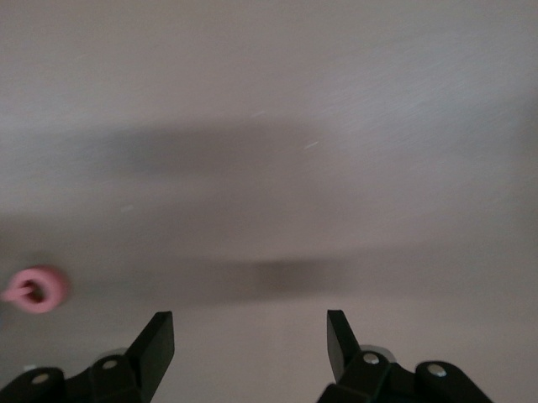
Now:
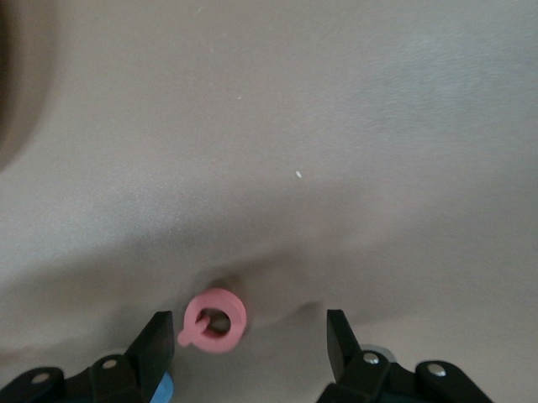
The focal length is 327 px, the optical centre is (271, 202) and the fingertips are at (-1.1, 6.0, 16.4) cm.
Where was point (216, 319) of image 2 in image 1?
[39, 288]
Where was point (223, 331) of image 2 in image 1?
[42, 298]
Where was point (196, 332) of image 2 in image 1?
[15, 294]
